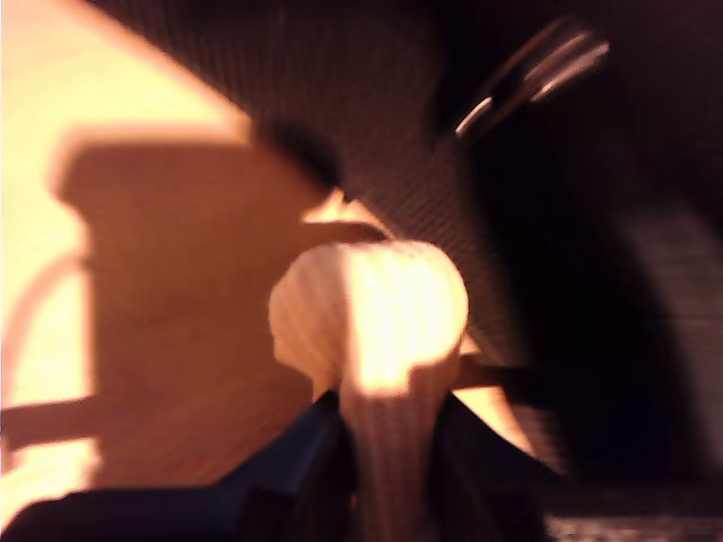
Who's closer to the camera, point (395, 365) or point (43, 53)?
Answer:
Point (395, 365).
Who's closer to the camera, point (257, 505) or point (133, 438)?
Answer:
Point (257, 505).
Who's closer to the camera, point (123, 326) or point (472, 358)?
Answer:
Point (123, 326).
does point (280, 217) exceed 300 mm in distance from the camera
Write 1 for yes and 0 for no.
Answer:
0
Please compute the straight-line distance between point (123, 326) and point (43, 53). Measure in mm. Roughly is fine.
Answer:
About 96 mm.
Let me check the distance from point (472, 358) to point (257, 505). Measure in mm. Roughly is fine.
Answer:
About 151 mm.
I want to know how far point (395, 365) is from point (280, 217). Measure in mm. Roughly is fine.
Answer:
About 99 mm.
